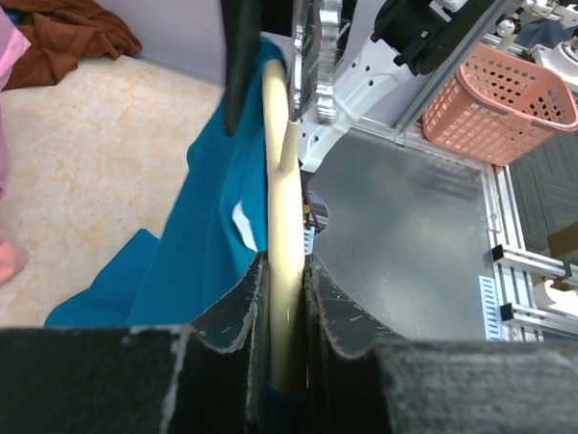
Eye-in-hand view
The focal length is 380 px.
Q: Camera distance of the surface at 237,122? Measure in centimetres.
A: That's 19.4 cm.
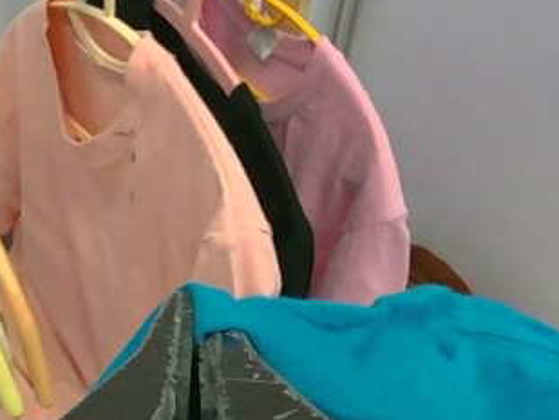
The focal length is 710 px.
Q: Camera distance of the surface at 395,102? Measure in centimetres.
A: That's 104.3 cm.
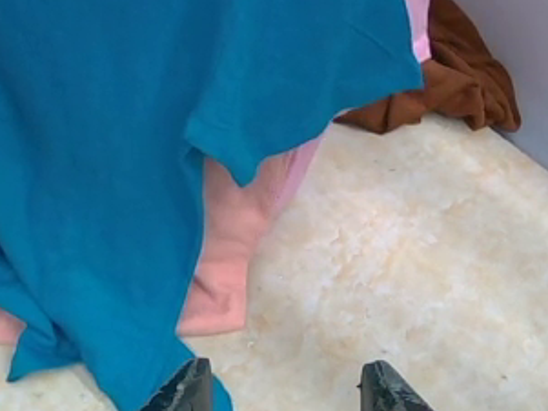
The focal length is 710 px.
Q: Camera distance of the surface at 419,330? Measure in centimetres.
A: That's 69.0 cm.
